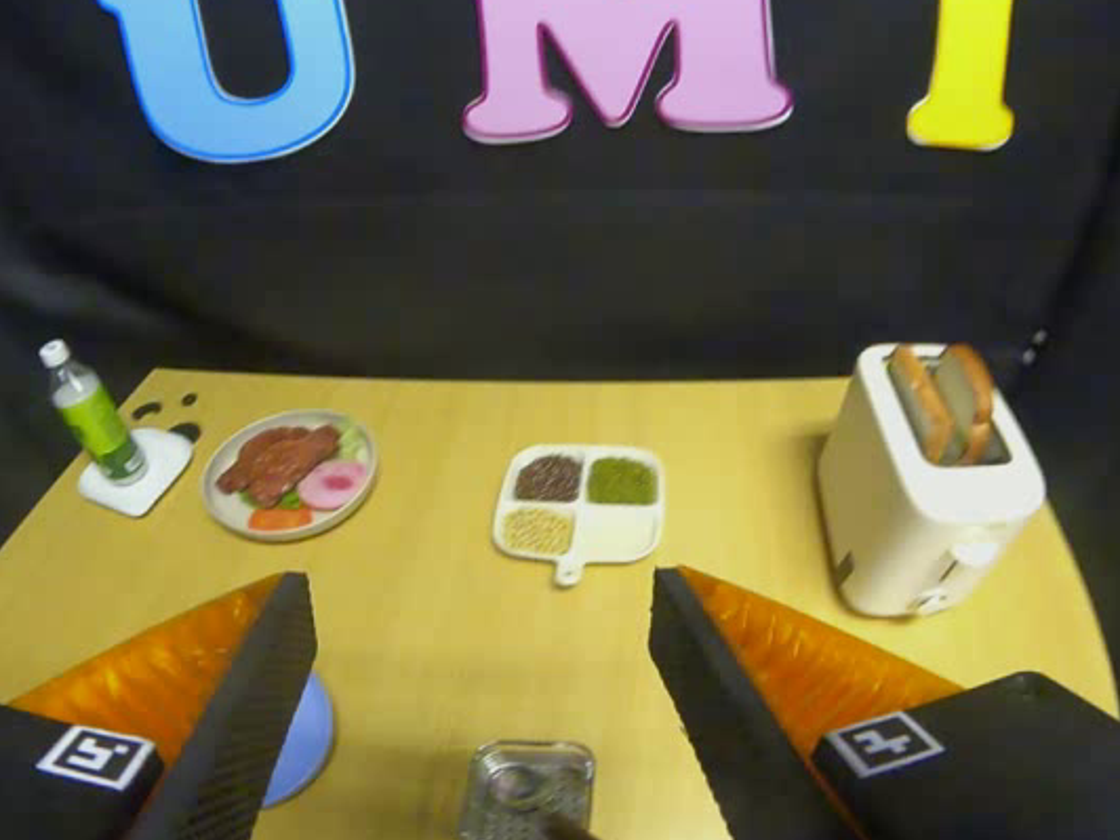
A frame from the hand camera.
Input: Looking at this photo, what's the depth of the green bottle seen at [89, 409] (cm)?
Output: 70 cm from the camera.
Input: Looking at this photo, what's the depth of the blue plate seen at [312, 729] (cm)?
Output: 44 cm from the camera.
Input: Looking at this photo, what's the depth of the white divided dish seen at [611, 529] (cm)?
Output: 61 cm from the camera.
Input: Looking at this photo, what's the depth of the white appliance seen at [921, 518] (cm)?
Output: 39 cm from the camera.
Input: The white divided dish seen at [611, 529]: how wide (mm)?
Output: Around 163 mm, I'd say.
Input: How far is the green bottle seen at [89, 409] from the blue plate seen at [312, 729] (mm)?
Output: Somewhere around 481 mm.
